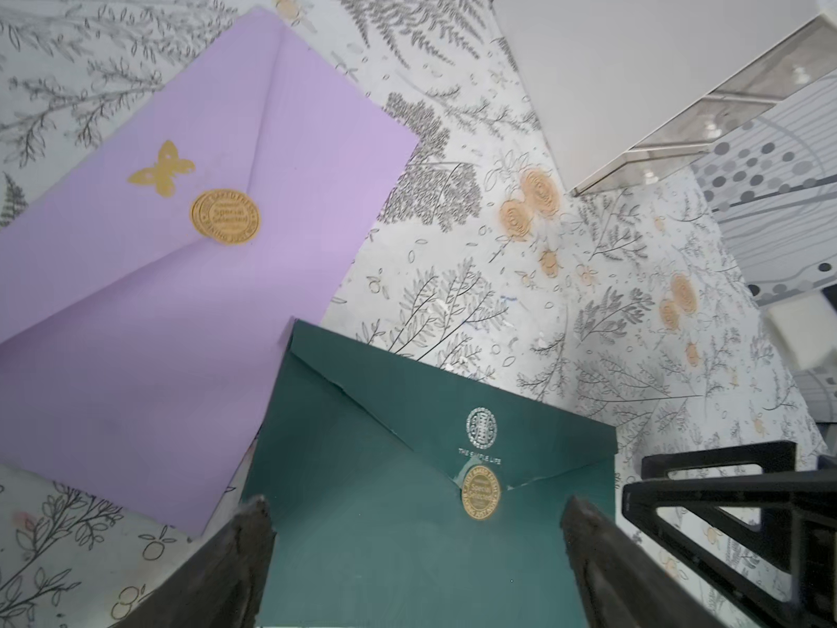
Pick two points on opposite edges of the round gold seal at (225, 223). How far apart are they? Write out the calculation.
Real span ~ 2.5 cm
Opposite edges: (225, 189), (225, 243)
Span in the image = 243 - 189 = 54 px
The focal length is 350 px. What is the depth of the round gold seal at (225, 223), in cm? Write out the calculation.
Distance from the camera = focal length * real span / span in the image = 350 * 2.5 / 54 = 16.2 cm
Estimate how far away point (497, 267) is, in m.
0.23
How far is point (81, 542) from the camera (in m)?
0.12
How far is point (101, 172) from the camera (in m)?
0.14
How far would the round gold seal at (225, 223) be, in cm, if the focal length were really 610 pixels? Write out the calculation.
Distance from the camera = focal length * real span / span in the image = 610 * 2.5 / 54 = 28.2 cm
